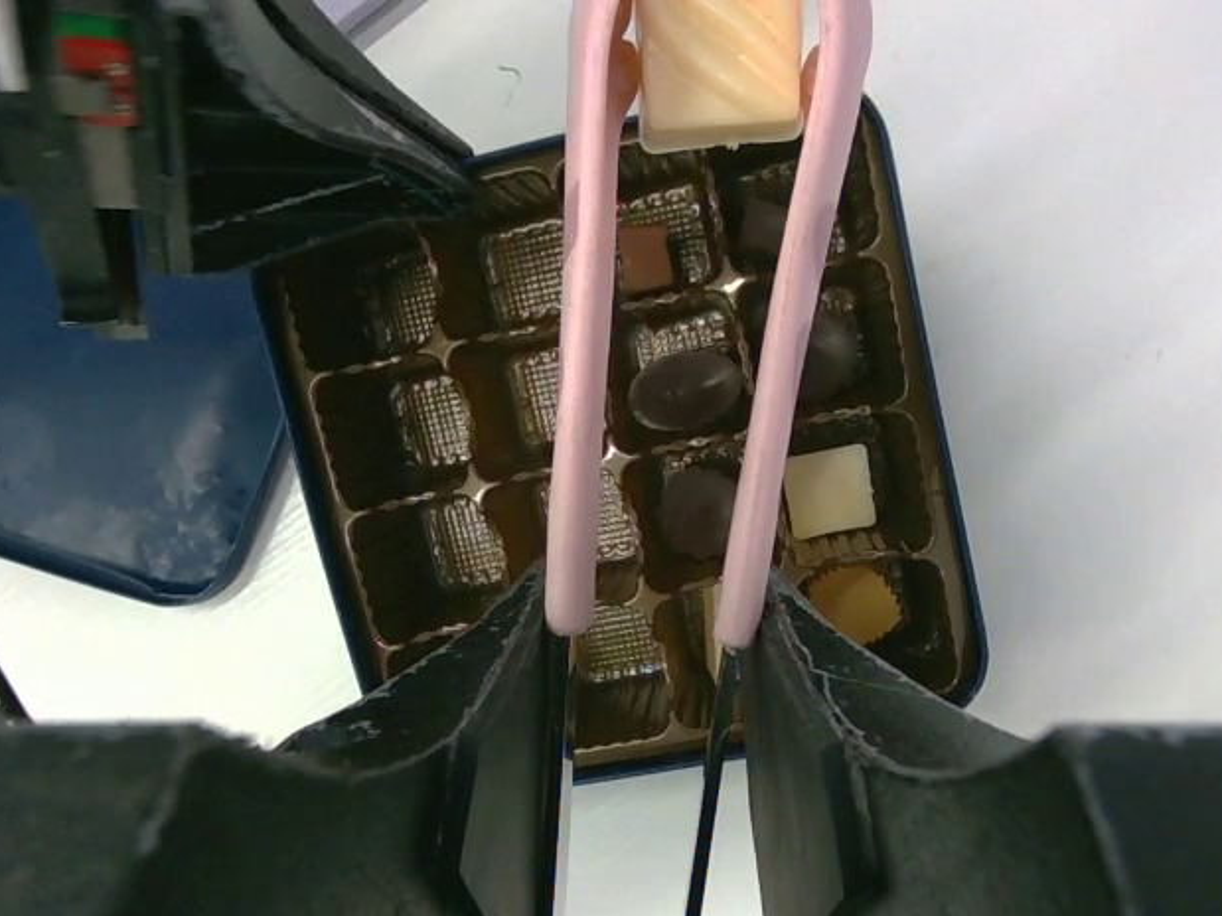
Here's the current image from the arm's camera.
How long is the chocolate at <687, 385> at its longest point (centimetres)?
3.1 centimetres.
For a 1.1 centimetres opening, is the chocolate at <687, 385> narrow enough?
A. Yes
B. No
B
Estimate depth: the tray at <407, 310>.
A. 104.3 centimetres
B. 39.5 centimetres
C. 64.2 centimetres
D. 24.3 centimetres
D
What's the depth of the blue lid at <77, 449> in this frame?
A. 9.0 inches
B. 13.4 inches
B
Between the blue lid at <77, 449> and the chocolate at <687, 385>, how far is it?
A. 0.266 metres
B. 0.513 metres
A
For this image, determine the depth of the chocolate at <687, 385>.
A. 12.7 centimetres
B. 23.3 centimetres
B
